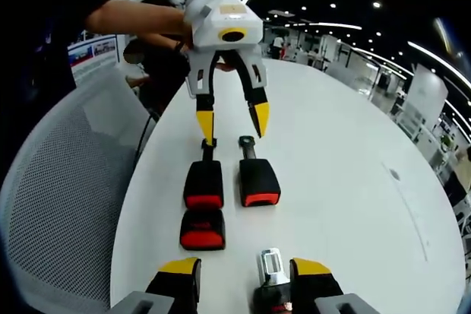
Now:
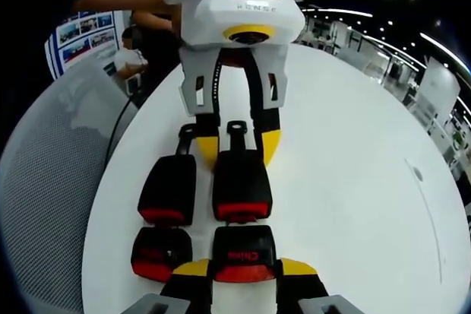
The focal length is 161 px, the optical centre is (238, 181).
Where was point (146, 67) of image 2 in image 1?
[147, 80]
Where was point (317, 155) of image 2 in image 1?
[308, 160]
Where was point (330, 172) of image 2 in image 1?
[318, 172]
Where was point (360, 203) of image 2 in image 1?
[342, 193]
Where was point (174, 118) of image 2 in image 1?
[193, 132]
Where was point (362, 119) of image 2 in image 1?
[345, 130]
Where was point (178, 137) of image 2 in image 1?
[201, 149]
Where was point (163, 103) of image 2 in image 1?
[179, 118]
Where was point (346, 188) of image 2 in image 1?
[331, 182]
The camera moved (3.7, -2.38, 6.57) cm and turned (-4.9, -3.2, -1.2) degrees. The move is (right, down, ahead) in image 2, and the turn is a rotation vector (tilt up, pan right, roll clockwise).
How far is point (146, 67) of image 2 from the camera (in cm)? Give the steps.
Same point in image 1: (147, 80)
Lens distortion: too large to triangulate
Depth by eye ~ 80.5 cm
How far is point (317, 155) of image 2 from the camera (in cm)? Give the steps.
Same point in image 1: (308, 160)
Lens distortion: too large to triangulate
Depth by eye ~ 20.7 cm
